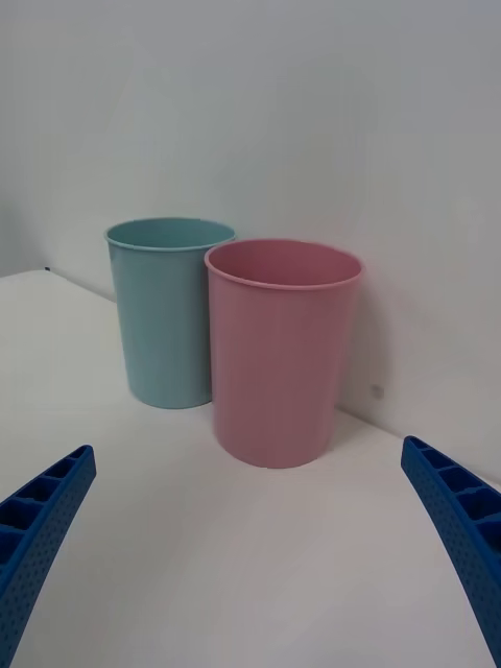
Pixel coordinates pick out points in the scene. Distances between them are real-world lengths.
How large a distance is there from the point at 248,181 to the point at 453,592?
49.0cm

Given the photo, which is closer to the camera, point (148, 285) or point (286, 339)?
point (286, 339)

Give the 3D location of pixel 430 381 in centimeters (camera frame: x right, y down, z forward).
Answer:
(21.1, 5.1, 46.7)

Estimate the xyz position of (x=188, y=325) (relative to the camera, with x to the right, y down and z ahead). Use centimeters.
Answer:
(-6.9, -1.4, 49.1)

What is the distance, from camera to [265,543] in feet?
1.226

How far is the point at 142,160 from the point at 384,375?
493 mm

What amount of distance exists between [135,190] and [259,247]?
0.320 meters

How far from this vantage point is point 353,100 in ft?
1.367

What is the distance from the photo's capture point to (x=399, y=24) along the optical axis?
369 mm

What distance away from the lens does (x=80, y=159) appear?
2.495 feet

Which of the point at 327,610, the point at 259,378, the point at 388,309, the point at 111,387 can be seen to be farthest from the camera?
the point at 111,387

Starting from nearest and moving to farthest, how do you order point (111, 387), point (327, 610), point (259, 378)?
point (327, 610) → point (259, 378) → point (111, 387)

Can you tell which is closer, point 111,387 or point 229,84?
point 229,84

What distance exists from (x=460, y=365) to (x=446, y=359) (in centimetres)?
1.6

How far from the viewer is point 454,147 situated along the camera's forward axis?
375 mm

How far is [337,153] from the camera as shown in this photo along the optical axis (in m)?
0.446

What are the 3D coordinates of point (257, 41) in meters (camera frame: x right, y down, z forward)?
(0.013, -0.336, 0.460)

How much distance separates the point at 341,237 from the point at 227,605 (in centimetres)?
38.6

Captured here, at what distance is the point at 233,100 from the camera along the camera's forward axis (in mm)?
507

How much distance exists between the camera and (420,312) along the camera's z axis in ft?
1.472

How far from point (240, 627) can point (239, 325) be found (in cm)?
24.7

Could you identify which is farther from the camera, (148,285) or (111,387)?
(111,387)

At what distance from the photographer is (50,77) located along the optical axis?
28.96 inches
